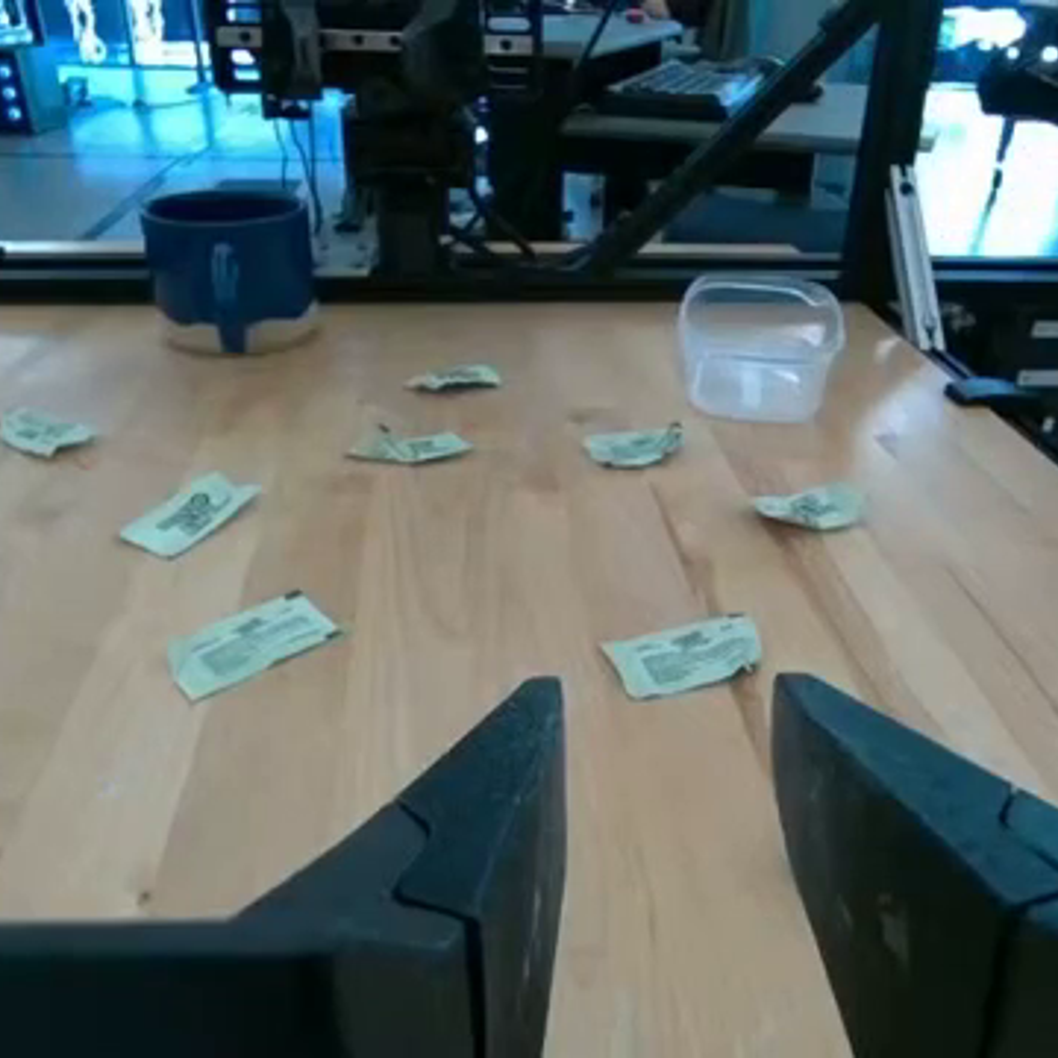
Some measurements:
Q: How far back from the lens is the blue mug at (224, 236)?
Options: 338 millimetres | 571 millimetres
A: 571 millimetres
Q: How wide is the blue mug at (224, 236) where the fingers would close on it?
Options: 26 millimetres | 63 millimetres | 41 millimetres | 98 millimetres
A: 98 millimetres
